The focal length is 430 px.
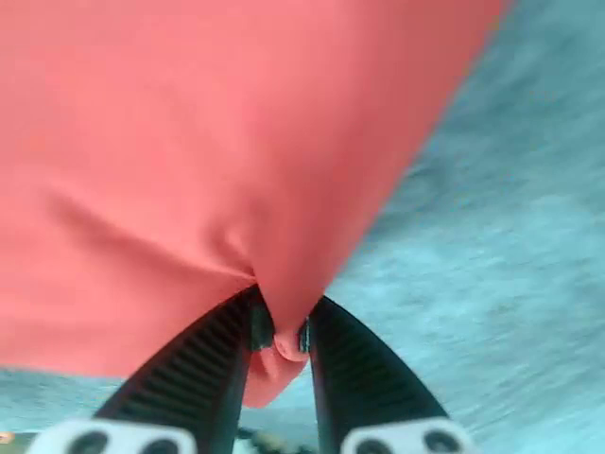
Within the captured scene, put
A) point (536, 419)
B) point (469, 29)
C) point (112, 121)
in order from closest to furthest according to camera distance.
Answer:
1. point (469, 29)
2. point (112, 121)
3. point (536, 419)

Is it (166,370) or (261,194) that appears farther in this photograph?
(261,194)

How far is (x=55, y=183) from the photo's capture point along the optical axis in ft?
0.382

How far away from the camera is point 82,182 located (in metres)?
0.116

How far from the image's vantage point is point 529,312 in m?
0.151

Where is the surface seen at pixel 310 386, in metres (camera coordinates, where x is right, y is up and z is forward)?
(0.000, -0.074, 0.200)

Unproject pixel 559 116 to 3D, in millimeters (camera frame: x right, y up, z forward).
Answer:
(57, 25, 98)

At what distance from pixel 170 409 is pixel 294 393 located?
133 millimetres

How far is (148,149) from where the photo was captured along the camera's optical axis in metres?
0.109

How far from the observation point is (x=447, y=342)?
16.8cm

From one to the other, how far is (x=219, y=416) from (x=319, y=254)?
0.183ft

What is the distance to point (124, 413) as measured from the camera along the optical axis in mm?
79

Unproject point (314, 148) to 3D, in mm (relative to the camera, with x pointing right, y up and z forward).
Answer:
(1, 19, 104)

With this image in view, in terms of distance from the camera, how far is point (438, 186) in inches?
4.50

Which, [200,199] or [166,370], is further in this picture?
[200,199]

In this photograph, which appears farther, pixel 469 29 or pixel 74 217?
pixel 74 217

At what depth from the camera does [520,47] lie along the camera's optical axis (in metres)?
0.087

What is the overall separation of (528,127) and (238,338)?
0.086 metres

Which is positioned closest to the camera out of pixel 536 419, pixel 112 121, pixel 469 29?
pixel 469 29

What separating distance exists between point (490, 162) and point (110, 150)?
0.097 m

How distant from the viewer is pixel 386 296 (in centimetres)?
15.0

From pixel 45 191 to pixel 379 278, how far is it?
103mm

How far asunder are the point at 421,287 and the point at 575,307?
0.054m
